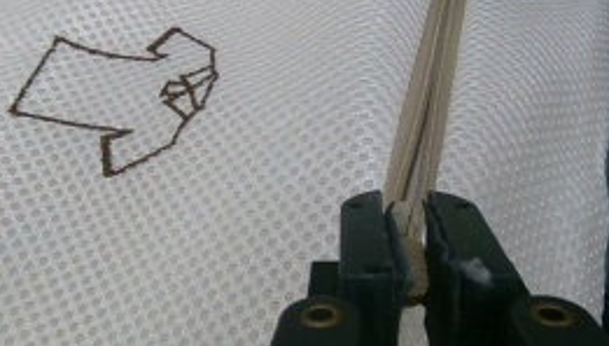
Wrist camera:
**Is the spot at pixel (304,244) more than 0.079 m from where the picture was taken? Return a boolean.**
true

**How far is the spot at pixel (127,314) from where the picture was taken?**
approximately 0.151 m

**In this image, which is closer: the zipper @ (430,94) or the spot at pixel (537,274)?**
the spot at pixel (537,274)

**What's the camera's distance to the brown drawing @ (120,94)?**
approximately 0.186 m

**the depth at the spot at pixel (295,192)?**
approximately 0.167 m

**Determine the distance from the zipper @ (430,94) to the brown drawing @ (120,94).**
approximately 0.109 m

